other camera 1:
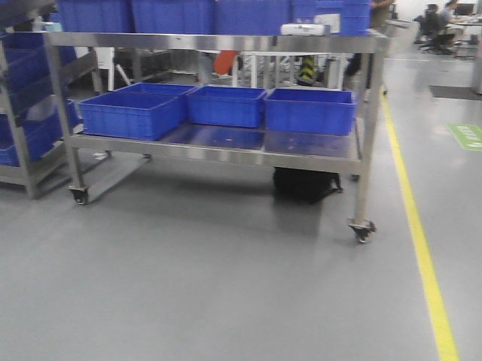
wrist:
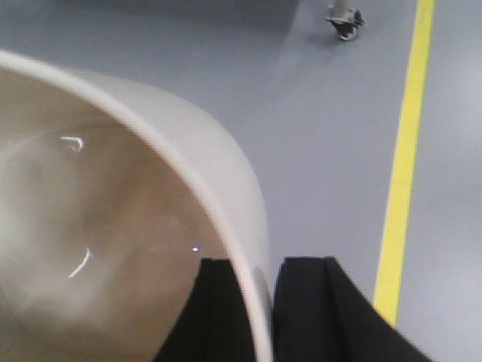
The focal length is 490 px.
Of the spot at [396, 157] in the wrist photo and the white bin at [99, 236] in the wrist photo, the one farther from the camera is the spot at [396, 157] in the wrist photo.
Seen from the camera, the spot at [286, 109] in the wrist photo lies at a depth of 5 feet.
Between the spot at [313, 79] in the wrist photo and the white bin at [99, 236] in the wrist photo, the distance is 5 feet.
